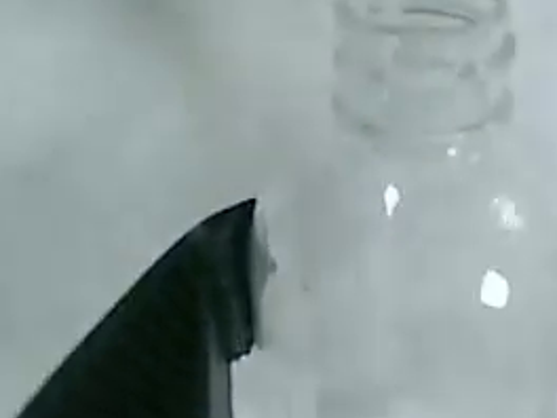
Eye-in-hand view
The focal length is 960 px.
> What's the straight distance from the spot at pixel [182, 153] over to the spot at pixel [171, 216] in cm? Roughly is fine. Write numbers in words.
One centimetre
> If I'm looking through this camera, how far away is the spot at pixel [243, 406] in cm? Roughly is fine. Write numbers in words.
Sixteen centimetres
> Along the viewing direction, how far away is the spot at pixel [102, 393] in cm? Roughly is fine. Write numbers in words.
Ten centimetres
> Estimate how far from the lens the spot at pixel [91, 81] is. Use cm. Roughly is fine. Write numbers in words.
Sixteen centimetres
